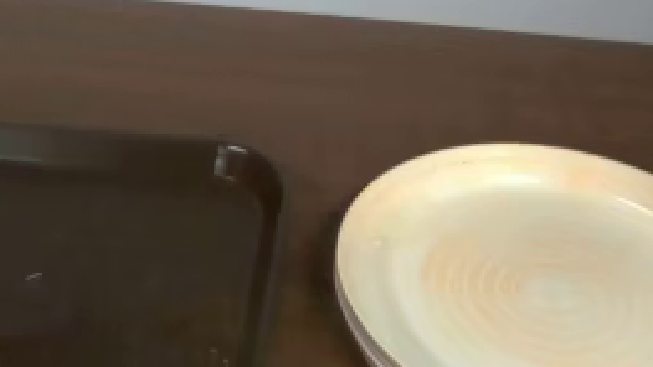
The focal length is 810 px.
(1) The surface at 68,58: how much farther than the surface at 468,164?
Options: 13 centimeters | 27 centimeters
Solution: 13 centimeters
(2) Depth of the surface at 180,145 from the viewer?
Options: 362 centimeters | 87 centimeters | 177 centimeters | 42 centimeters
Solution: 42 centimeters
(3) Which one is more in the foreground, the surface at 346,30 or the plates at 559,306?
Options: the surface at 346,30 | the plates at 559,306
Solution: the plates at 559,306
